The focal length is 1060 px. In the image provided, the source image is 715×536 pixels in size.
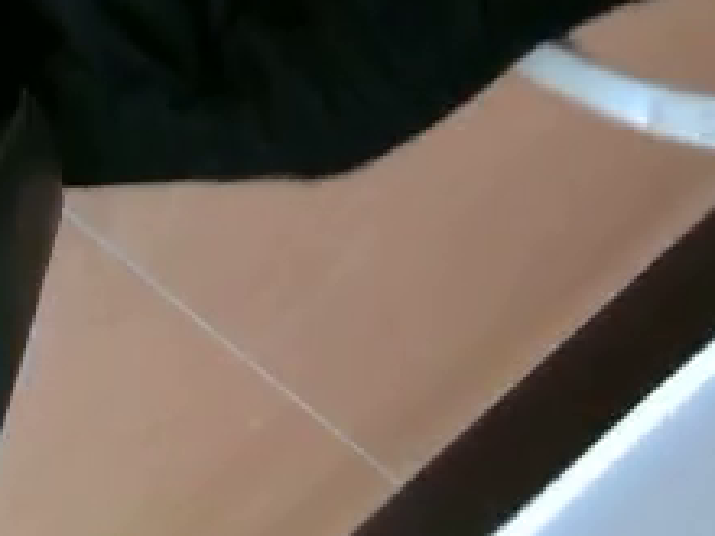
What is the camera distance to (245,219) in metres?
0.68

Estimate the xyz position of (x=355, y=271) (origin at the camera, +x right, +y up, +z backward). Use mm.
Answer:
(0, -2, -717)

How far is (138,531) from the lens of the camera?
760 millimetres

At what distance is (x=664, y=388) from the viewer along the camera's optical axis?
0.63 meters

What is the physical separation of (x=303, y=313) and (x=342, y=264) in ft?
0.14

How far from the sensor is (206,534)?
0.78 metres

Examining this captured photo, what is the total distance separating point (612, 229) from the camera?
30.06 inches

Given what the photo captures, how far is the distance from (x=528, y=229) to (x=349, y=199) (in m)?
0.14

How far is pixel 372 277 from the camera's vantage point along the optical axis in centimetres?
72.4

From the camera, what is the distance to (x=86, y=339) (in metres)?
0.68

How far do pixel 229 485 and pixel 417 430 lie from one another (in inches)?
5.67

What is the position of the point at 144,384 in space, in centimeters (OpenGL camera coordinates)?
(-14.0, -7.7, -70.7)

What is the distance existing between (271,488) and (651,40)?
0.42 metres

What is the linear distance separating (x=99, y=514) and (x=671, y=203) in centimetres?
45.9

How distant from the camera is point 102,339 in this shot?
2.237ft

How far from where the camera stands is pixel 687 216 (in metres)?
0.75

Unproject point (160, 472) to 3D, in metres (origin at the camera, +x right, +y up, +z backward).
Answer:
(-0.135, -0.142, -0.743)
